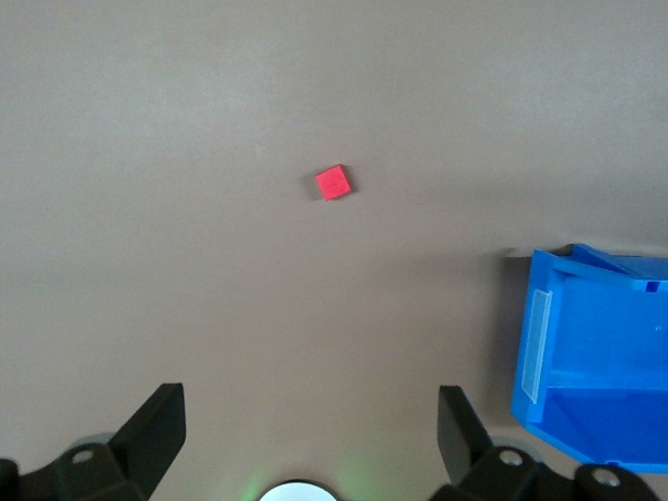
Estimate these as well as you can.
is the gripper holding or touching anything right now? no, the gripper is open and there's nothing between its fingers.
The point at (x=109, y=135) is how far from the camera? About 0.563 m
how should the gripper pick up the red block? turn the gripper to line up with two opposite sides of the block, then close gently on them.
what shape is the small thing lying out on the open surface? it's shaped like a little cube.
